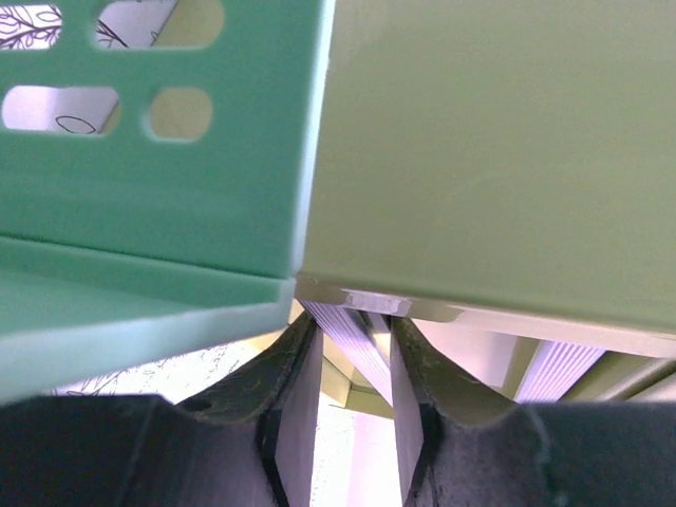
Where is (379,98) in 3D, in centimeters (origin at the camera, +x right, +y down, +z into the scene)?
(1.0, -3.6, 10.5)

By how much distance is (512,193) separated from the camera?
0.093 metres

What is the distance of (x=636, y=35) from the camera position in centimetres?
9.4

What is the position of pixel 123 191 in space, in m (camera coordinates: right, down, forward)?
(-0.036, -0.010, 0.078)

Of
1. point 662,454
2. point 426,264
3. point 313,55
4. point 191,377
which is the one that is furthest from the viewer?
point 191,377

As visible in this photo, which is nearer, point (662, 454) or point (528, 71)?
point (662, 454)

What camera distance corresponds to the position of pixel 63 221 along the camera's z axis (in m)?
0.080

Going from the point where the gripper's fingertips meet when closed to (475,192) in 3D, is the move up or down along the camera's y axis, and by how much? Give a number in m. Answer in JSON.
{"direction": "up", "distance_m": 0.033}

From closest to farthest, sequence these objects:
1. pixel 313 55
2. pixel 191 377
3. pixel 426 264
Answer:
pixel 313 55
pixel 426 264
pixel 191 377

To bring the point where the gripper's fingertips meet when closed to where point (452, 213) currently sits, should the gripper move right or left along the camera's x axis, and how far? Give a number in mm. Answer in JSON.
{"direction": "right", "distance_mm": 18}

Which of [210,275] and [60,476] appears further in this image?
[210,275]

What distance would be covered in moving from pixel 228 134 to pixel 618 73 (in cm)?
8.2

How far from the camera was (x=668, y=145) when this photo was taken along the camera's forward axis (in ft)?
0.286

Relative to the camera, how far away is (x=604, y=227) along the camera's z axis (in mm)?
88

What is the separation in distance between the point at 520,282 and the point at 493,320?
0.011m

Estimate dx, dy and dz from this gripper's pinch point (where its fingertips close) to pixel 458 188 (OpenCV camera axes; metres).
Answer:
(0.019, -0.034, -0.052)

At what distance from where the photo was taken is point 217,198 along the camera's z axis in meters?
0.075

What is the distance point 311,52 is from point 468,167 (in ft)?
0.138

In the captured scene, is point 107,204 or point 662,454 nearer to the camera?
point 662,454

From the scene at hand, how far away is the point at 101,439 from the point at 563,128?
9.7 centimetres

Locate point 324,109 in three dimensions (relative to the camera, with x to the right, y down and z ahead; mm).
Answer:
(-3, -34, 108)

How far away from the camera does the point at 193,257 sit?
76 millimetres

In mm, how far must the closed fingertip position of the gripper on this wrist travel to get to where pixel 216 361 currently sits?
80

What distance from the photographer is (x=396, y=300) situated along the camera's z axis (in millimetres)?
100

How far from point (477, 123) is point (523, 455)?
0.081 metres

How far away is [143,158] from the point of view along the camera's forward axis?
0.077m
